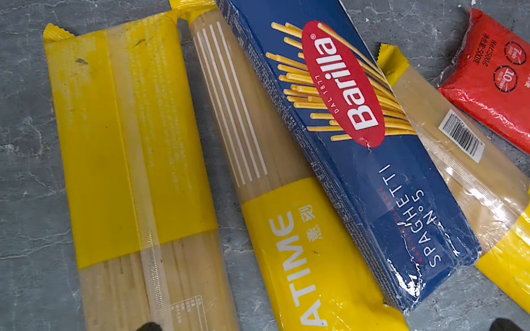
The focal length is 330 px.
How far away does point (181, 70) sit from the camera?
23.9cm

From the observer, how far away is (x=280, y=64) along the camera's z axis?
203mm

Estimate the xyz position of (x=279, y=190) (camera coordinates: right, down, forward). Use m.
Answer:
(0.011, 0.014, 0.216)

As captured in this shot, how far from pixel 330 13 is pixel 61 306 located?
24.2cm

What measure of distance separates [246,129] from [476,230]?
0.18 m

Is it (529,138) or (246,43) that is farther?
(529,138)

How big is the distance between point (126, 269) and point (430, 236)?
0.602ft

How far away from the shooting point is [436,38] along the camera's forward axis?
272 mm

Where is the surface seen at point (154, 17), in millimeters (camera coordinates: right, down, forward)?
(-73, -96, 243)

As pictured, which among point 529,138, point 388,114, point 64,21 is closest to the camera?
point 388,114

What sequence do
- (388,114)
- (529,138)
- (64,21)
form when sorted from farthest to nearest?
1. (64,21)
2. (529,138)
3. (388,114)

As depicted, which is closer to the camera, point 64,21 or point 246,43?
point 246,43

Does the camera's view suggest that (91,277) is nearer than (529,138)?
Yes

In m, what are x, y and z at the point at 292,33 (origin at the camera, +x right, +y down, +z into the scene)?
(0.019, -0.076, 0.201)

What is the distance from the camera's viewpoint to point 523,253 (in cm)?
20.7

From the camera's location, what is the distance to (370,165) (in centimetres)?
19.6

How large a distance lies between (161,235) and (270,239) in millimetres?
65

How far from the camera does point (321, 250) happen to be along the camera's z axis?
0.682 ft

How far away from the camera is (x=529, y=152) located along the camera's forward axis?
24.1 centimetres

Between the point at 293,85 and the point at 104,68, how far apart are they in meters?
0.12

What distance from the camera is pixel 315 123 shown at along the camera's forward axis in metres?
0.20

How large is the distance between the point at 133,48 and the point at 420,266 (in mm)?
229

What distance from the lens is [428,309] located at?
230mm
